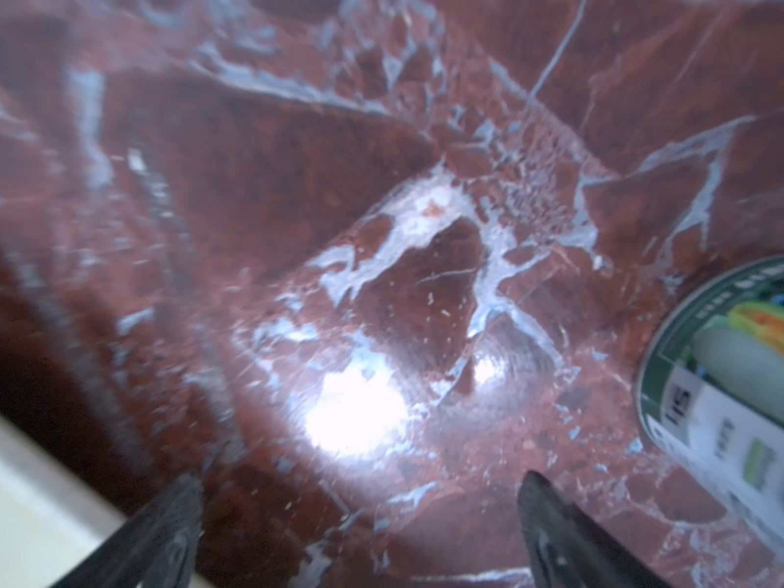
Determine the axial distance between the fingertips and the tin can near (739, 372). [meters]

0.006 m in the pointing direction.

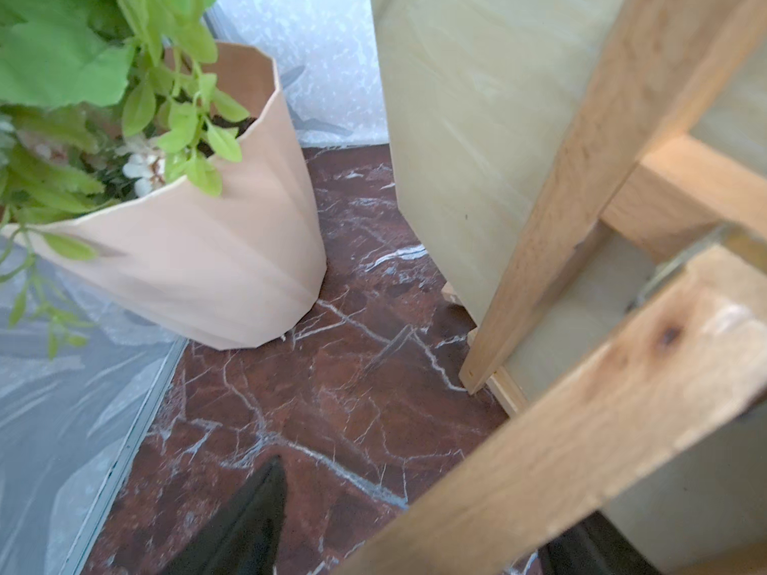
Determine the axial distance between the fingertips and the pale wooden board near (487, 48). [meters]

0.079 m in the pointing direction.

